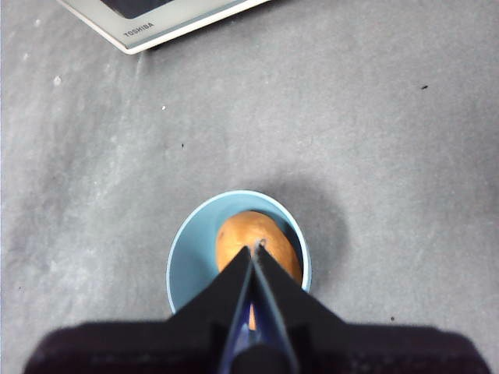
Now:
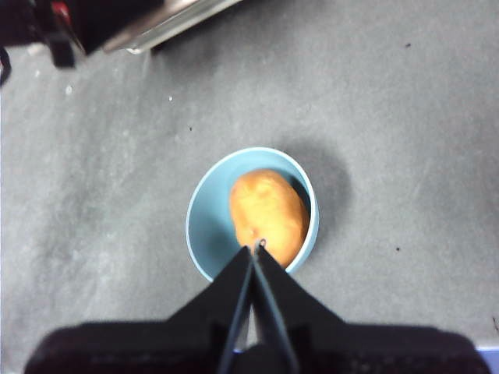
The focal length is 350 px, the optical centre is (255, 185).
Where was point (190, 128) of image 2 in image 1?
[182, 145]
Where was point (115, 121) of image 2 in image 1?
[103, 124]
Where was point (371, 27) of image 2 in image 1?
[386, 60]
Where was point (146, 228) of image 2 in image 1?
[128, 249]
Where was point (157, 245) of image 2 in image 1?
[138, 270]
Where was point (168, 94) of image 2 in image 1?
[162, 102]
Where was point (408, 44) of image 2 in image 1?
[425, 86]
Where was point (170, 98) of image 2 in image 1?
[163, 107]
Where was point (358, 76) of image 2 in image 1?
[366, 115]
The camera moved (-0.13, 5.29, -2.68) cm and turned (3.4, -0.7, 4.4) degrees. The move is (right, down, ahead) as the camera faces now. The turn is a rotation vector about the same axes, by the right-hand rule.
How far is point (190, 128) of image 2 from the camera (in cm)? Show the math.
In image 1: (182, 145)
Lens distortion: small
With the camera's turn undone = (182, 145) rotated by (-3.4, 0.7, -4.4) degrees = (185, 171)
Disparity in y = 171 - 128 = 43 px
Pixels from centre = 171 - 185 = -14 px
Depth = (focal length * move down - pixels from centre * move ahead) / disparity = (350 * 5.29 - (-14) * (-2.68)) / 43 = (1851.5 - 37.52) / 43 = 1813.98 / 43 = 42.2 cm
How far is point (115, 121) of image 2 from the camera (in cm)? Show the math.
In image 1: (103, 124)
Lens distortion: small
With the camera's turn undone = (103, 124) rotated by (-3.4, 0.7, -4.4) degrees = (106, 157)
Disparity in y = 157 - 121 = 36 px
Pixels from centre = 157 - 185 = -28 px
Depth = (focal length * move down - pixels from centre * move ahead) / disparity = (350 * 5.29 - (-28) * (-2.68)) / 36 = (1851.5 - 75.04) / 36 = 1776.46 / 36 = 49.3 cm
